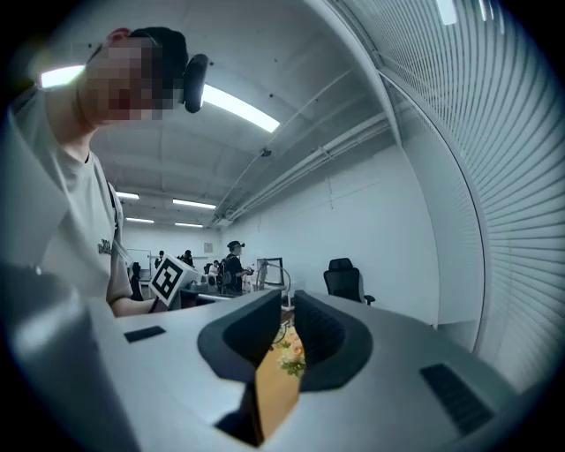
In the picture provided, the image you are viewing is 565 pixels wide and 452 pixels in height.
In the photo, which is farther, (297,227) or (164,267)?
(297,227)

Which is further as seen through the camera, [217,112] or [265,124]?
[217,112]

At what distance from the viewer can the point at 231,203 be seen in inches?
190.37

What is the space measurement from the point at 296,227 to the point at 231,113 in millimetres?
2656

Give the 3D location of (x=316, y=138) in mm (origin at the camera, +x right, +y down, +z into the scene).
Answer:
(635, -1837, 2518)

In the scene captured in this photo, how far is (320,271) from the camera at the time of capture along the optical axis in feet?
7.685

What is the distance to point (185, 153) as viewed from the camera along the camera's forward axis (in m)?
2.638

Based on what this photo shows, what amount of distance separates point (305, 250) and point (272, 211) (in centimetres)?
157.4

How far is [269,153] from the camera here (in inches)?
81.65

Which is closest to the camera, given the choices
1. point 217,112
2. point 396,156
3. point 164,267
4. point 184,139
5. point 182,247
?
point 164,267

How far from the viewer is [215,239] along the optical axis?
6.183 meters

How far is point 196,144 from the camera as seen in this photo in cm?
249.7

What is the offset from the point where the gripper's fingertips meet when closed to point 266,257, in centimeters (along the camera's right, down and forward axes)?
(-56.4, 86.6, 355.3)

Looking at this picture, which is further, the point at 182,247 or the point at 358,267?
the point at 182,247

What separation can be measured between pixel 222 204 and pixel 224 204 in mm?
108

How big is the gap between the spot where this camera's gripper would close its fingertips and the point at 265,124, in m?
2.007

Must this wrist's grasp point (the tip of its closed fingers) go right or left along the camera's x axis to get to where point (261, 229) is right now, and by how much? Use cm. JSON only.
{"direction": "left", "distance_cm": 74.7}

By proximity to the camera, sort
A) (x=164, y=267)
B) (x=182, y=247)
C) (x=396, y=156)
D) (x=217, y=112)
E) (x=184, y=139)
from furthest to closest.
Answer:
(x=182, y=247)
(x=184, y=139)
(x=217, y=112)
(x=396, y=156)
(x=164, y=267)

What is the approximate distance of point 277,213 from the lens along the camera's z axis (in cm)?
352.0

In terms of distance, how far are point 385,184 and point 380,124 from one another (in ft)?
2.811

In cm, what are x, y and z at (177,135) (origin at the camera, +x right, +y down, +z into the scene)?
(-238.7, -194.4, 210.1)

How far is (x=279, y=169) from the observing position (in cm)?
325.5

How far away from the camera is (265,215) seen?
12.962ft

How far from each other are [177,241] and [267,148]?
19.717 ft

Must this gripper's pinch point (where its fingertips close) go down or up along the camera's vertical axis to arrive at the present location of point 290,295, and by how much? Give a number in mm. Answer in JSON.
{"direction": "down", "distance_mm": 1061}

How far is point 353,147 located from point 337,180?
692 millimetres

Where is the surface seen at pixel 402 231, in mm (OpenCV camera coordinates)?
(1514, 94, 1433)
